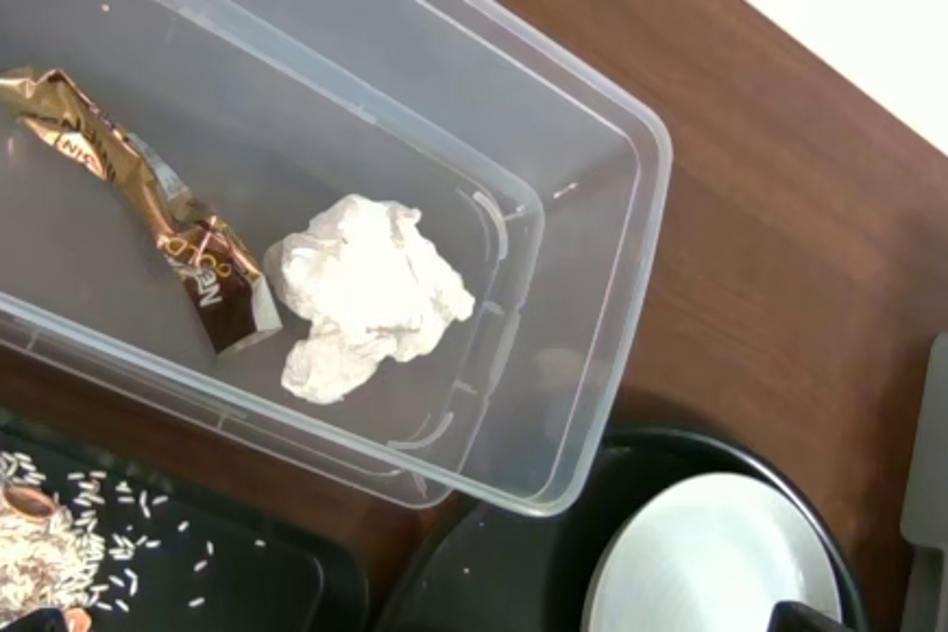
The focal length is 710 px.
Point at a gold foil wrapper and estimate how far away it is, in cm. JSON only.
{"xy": [201, 249], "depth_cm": 29.8}
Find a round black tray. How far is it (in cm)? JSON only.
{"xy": [478, 630], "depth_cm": 36.7}
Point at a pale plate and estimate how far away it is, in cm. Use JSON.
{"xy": [715, 554], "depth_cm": 42.6}
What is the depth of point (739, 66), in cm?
49.0
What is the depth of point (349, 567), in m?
0.333
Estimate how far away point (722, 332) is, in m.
0.457
